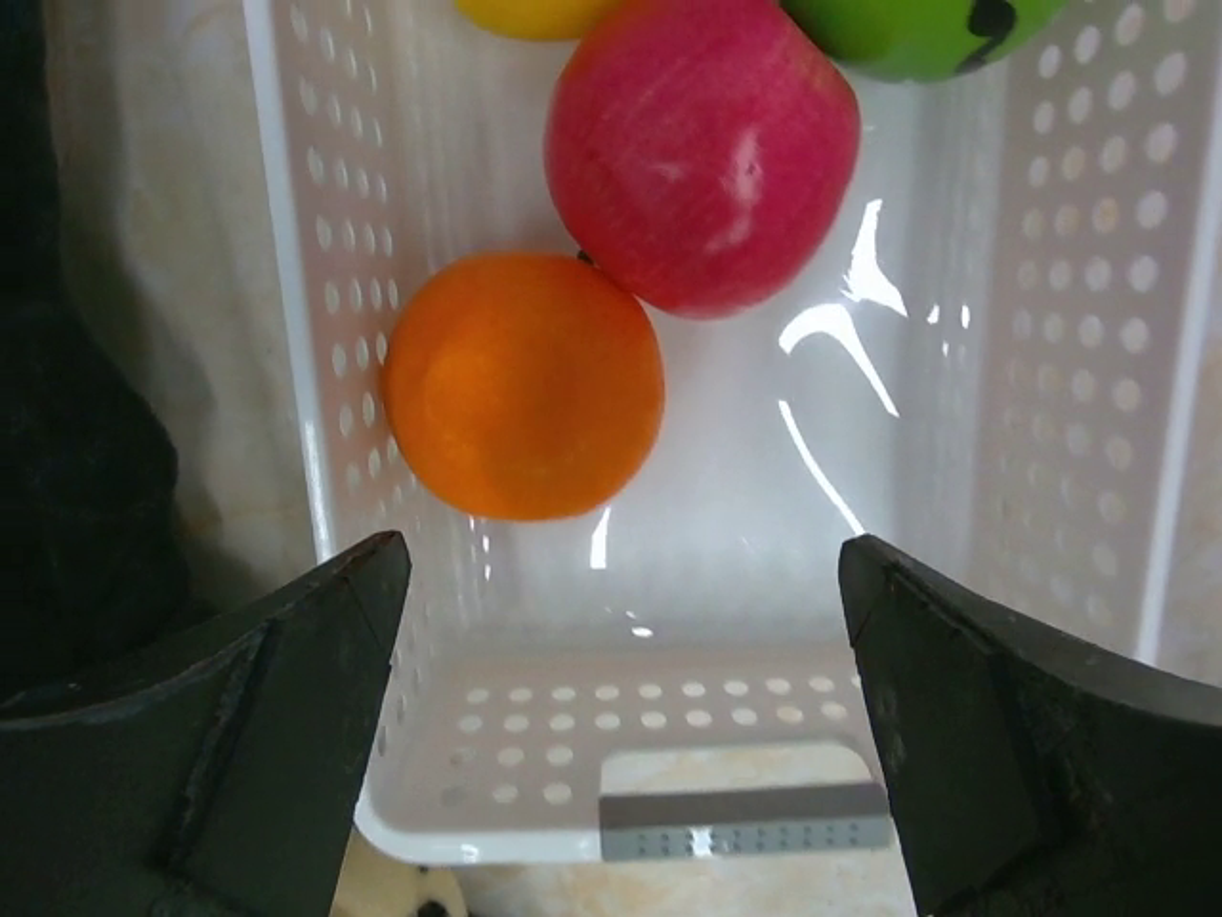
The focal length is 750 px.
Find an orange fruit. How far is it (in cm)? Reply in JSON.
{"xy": [526, 388], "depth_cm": 17.9}
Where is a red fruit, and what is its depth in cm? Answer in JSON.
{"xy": [701, 153], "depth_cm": 16.4}
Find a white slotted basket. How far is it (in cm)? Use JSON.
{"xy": [631, 765], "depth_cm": 22.0}
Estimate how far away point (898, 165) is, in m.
0.23
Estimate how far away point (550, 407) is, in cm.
18.1
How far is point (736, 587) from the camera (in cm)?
26.8
